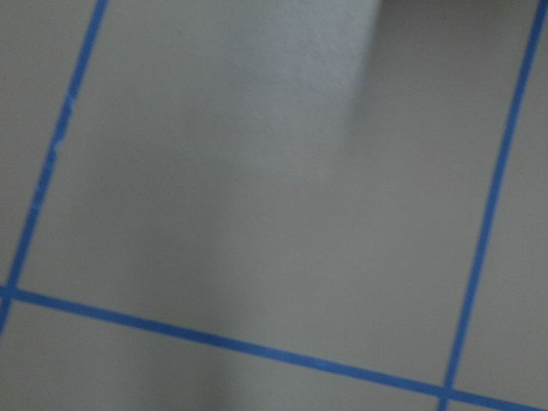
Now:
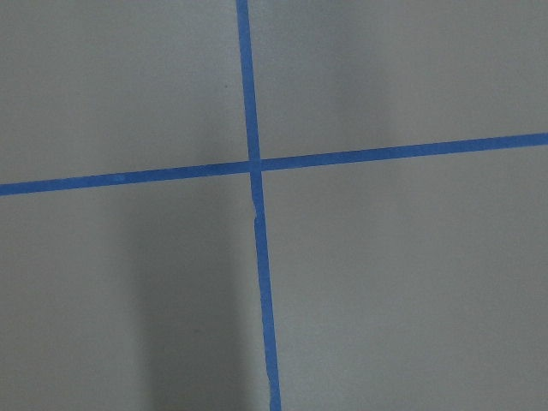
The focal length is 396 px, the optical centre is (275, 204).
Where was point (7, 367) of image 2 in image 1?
out of view
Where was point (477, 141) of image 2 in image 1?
out of view
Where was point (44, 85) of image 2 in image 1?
[250, 222]
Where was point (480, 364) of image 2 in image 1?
out of view
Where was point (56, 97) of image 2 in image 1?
[256, 238]
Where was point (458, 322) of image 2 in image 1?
out of view
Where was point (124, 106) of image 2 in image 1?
[316, 270]
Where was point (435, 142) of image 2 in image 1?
out of view
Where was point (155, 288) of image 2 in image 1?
out of view
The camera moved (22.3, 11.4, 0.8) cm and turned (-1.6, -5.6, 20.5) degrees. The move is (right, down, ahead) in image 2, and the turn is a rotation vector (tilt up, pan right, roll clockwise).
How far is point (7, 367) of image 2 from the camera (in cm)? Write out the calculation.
In image 1: out of view, so can't triangulate
Depth ≈ 35.0 cm
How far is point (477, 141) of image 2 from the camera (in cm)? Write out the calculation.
In image 1: out of view, so can't triangulate
Depth ≈ 34.2 cm
